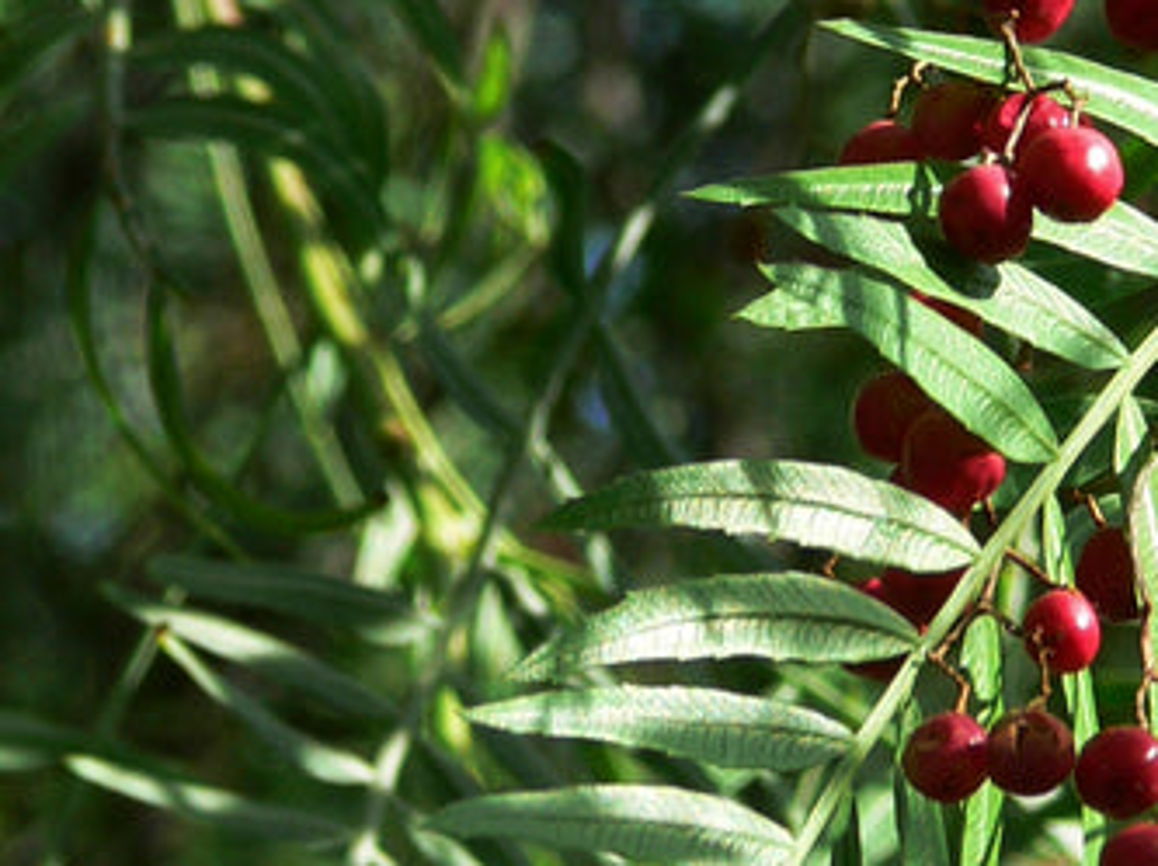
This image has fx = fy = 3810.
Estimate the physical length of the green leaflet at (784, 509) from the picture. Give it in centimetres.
around 2.5 centimeters
